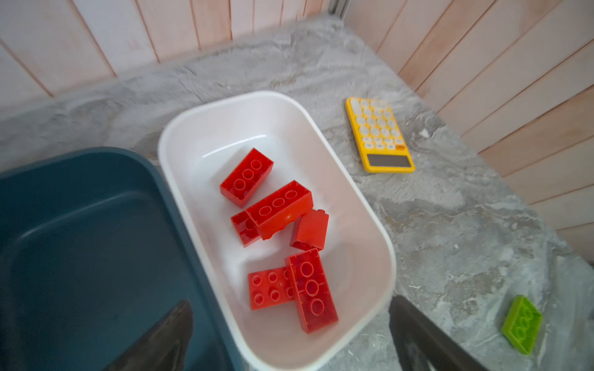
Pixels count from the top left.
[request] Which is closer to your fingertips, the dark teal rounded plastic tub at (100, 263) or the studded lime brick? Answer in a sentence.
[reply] The jaws are nearer to one of the dark teal rounded plastic tub and the studded lime brick, namely the dark teal rounded plastic tub.
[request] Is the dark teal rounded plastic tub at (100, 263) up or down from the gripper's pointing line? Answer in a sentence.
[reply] To aim directly at the dark teal rounded plastic tub at (100, 263), the end effector must shift, in its own frame, down.
